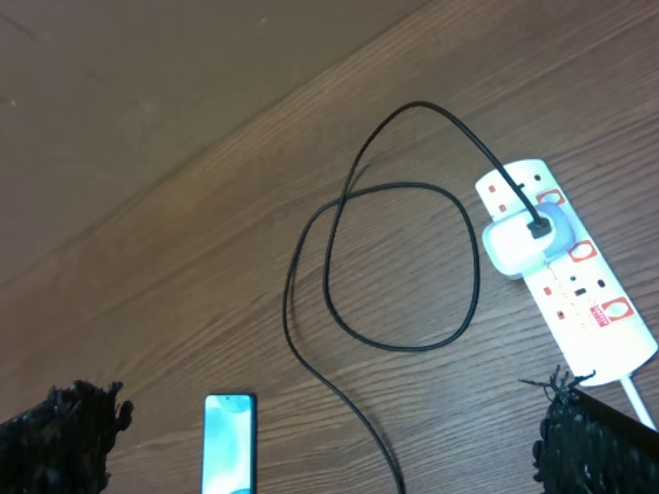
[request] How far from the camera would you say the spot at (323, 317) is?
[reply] About 51.2 cm.
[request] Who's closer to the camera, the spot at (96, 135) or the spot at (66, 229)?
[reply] It's the spot at (96, 135).
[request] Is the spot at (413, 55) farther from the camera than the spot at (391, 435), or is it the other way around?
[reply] Probably the spot at (413, 55).
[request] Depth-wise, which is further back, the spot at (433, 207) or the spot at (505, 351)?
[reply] The spot at (433, 207) sits farther back.
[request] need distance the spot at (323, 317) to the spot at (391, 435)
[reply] Estimated: 14.5 cm.
